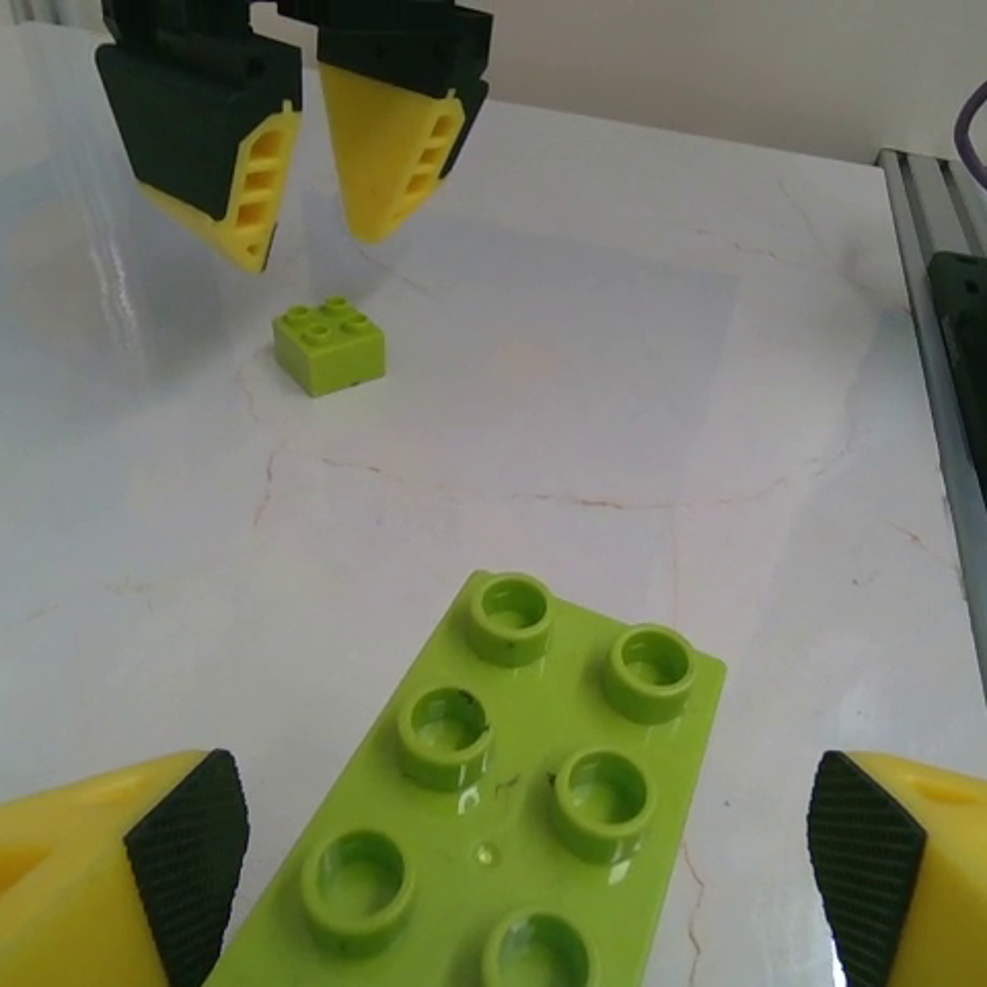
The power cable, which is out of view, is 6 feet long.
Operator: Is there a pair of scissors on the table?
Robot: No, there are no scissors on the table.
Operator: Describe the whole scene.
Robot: Two green toy building bricks, one large and one small, sit on a shiny white surface with thin reddish-brown lines on it. Yellow and black gripper fingers show at the bottom left and right edges, and another yellow and black gripper hangs down at the top left. A metal rail runs along the right side, with a pale wall behind.
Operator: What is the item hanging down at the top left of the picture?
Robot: A yellow and black robot gripper
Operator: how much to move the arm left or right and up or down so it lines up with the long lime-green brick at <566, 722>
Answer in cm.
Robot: Right by 0.4 centimetres, then up by 1.1 centimetres
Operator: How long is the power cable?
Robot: The power cable is 6 feet long.
